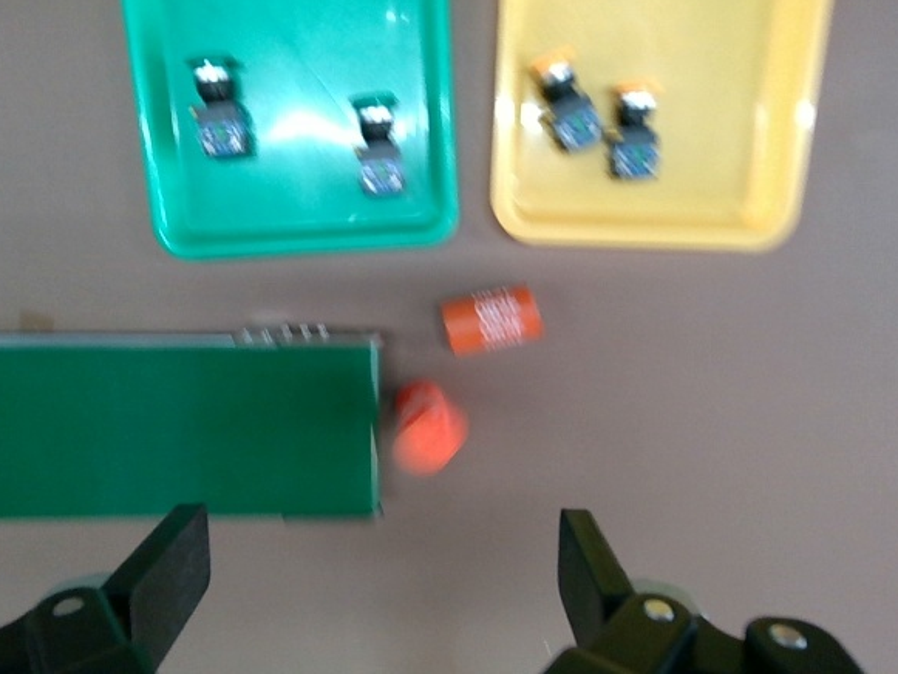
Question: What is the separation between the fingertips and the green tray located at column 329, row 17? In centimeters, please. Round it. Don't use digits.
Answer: forty-five centimetres

